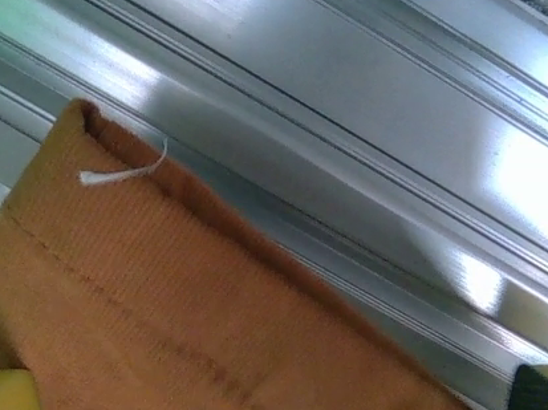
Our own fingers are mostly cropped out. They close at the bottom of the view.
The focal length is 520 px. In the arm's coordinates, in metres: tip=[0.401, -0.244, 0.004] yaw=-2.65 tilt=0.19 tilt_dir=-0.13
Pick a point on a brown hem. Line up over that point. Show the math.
Brown hem: at (208, 327)
Where the gripper would land: (277, 395)
Error right in the picture ≈ -0.010 m
Error up in the picture ≈ 0.017 m
Picture right, in the arm's axes = (cos(yaw), sin(yaw)) = (cos(-2.65), sin(-2.65)) = (-0.882, -0.472)
Picture up, in the arm's axes = (-sin(yaw), cos(yaw)) = (0.472, -0.882)
Move = error right · picture right + error up · picture up = -0.010 · (-0.882, -0.472) + 0.017 · (0.472, -0.882) = (0.017, -0.010) m
New position = tip + move = (0.401, -0.244) + (0.017, -0.010) = (0.418, -0.254) m
Distance to move = √(0.017² + (-0.010)²) = 0.01972 m
Lined up before the move (within 0.02 m)? 0.01972 < 0.02, so yes
